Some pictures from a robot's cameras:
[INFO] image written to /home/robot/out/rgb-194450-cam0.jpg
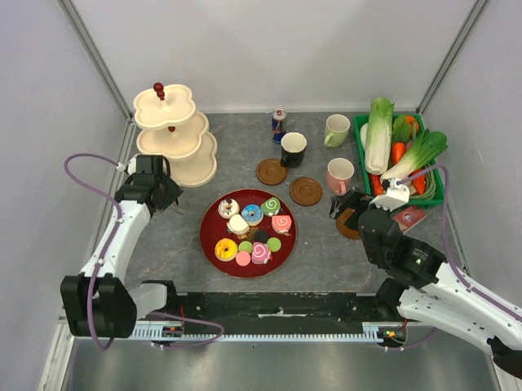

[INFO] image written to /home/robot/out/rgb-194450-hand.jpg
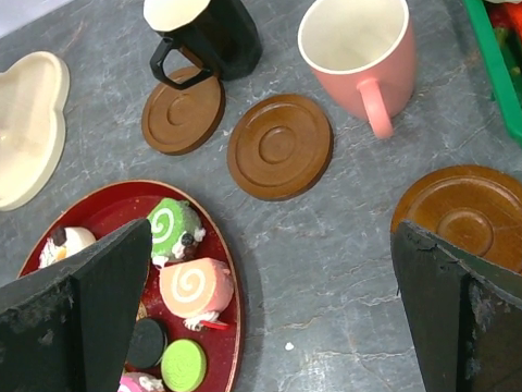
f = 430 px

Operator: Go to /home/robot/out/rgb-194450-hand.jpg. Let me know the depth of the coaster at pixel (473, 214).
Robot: 317 millimetres
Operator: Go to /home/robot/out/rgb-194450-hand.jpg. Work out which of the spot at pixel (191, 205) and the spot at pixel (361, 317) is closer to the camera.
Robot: the spot at pixel (361, 317)
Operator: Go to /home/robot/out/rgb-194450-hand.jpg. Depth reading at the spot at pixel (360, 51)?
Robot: 359 millimetres
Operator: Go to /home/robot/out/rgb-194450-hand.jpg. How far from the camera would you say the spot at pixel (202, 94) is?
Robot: 478 millimetres
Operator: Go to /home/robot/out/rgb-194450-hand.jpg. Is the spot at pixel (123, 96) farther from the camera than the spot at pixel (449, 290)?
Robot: yes
